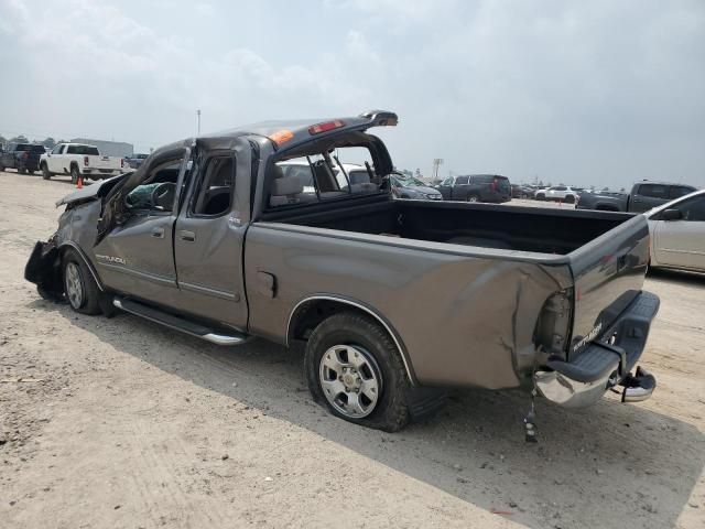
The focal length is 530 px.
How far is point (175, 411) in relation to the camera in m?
3.72

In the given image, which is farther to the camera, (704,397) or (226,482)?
(704,397)

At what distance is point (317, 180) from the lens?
15.3 feet

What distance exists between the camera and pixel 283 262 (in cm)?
360

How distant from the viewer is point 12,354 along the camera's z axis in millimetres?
4578

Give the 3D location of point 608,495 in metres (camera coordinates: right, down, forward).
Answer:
(1.39, 1.25, 2.89)

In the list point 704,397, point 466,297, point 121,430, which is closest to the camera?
point 466,297

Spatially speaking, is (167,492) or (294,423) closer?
(167,492)

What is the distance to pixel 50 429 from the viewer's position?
3.44 metres

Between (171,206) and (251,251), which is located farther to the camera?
(171,206)

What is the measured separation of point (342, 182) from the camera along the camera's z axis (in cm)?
491

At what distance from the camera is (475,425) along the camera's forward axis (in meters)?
3.62

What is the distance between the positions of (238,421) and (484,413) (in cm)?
172

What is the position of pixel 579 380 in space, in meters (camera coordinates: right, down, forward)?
(1.12, 0.57, 2.63)

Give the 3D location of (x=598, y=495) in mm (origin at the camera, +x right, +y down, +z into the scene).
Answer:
(1338, 1254, 2893)

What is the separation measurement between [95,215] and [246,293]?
7.86 ft

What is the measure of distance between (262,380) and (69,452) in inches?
57.1

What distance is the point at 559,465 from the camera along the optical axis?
3.18 meters

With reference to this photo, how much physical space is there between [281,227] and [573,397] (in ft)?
6.88

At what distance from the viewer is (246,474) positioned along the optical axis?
3.01 metres

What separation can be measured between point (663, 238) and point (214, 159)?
25.0 feet

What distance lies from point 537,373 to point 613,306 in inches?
40.1

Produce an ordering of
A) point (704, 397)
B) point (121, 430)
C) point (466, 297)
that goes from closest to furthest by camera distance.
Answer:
point (466, 297), point (121, 430), point (704, 397)
